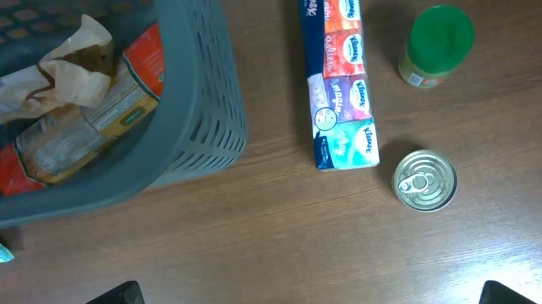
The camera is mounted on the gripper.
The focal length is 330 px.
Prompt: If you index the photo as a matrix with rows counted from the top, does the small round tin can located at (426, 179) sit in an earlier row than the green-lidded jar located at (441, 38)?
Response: no

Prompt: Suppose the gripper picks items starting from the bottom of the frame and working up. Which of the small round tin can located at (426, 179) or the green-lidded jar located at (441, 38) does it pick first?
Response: the small round tin can

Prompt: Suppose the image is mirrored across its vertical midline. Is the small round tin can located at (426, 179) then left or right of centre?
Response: left

